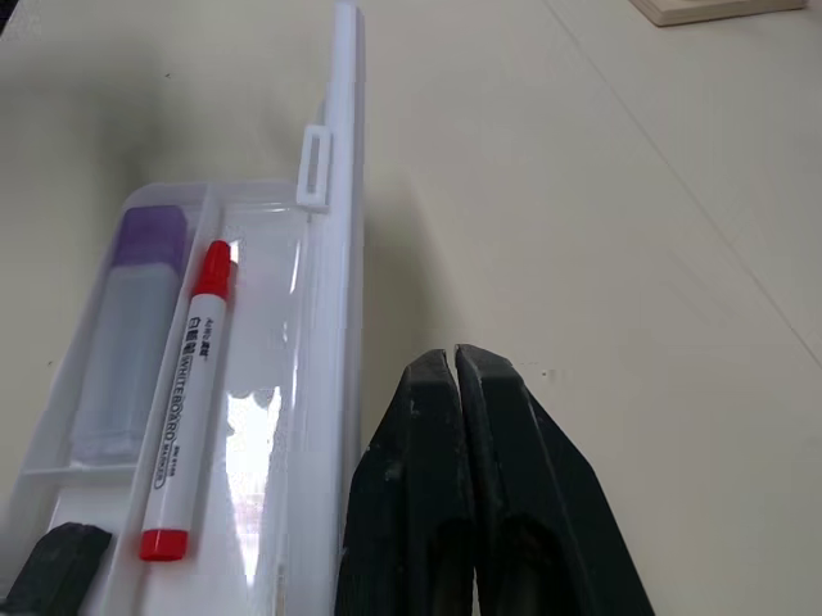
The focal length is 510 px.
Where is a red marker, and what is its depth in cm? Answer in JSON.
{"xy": [170, 512], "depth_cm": 15.5}
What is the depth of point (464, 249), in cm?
22.9
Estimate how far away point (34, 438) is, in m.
0.173
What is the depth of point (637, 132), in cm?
28.1
